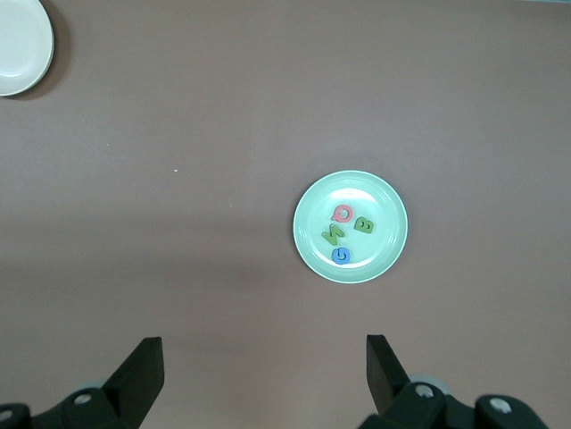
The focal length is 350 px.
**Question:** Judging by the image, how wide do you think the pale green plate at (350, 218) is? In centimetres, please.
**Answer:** roughly 19.6 cm

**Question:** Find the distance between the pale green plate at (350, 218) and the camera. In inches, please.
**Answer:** roughly 24.3 in

